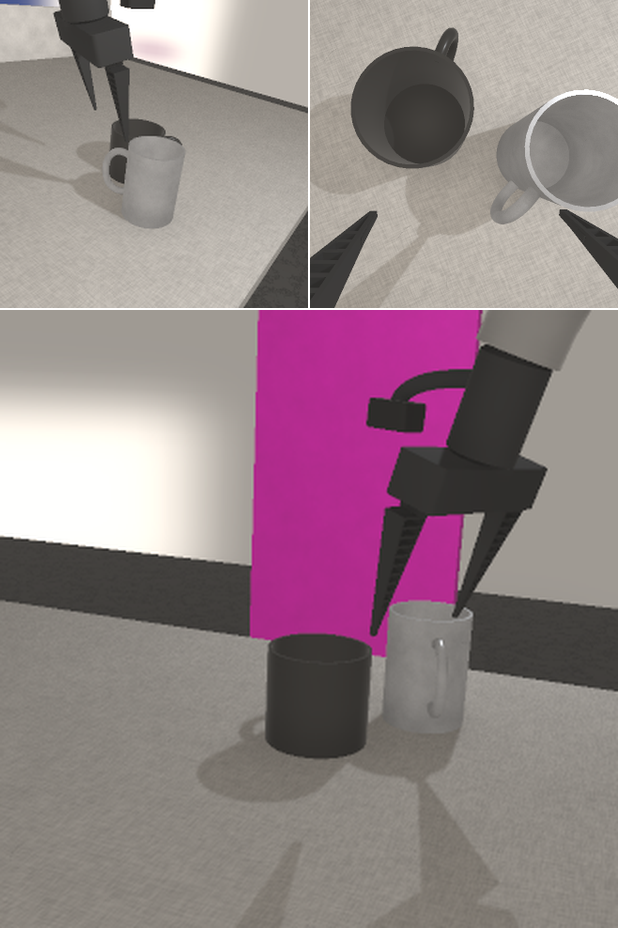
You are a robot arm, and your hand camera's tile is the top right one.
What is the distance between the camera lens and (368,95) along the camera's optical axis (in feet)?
0.678

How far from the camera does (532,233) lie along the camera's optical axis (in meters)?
0.271

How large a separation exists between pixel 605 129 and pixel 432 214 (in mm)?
176

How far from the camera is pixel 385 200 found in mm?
265

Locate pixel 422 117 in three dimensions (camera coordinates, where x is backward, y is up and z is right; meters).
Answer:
(-0.266, 0.038, -0.044)

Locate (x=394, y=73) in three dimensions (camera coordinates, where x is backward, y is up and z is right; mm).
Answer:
(-219, 70, -61)

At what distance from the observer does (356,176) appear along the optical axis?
0.265 m

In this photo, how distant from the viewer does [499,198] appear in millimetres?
236

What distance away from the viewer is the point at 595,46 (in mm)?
281

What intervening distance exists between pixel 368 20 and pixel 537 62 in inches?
7.50

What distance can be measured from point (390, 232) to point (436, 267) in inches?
2.33

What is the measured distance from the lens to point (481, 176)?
0.888ft

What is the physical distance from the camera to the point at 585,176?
0.748 ft

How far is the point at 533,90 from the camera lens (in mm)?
276

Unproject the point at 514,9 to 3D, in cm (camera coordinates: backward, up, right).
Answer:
(-27.9, 15.9, 5.5)
